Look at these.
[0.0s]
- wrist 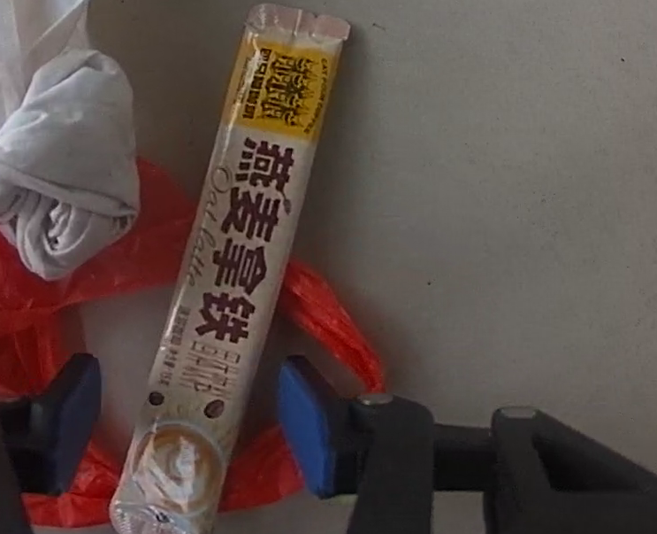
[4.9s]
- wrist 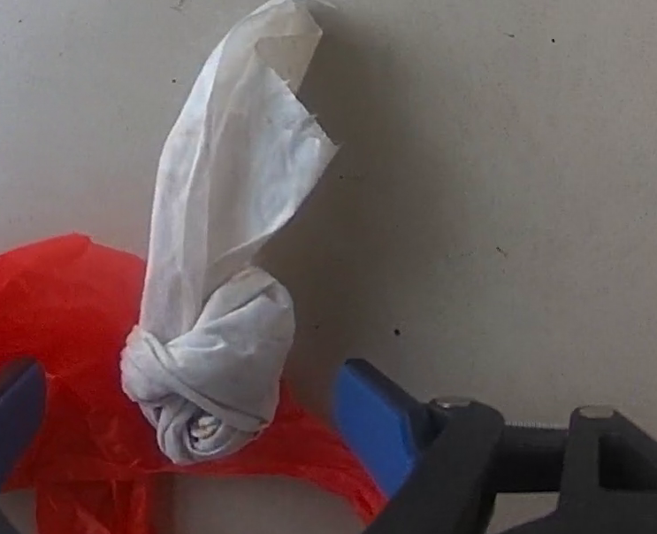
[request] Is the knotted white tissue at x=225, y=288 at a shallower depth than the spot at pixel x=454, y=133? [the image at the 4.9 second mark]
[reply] Yes
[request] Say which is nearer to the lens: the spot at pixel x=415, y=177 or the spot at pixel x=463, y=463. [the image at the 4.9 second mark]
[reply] The spot at pixel x=463, y=463
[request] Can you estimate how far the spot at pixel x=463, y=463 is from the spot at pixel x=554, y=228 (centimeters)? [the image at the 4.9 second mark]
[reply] 14.2 cm
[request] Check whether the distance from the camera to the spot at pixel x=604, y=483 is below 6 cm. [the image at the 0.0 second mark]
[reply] No
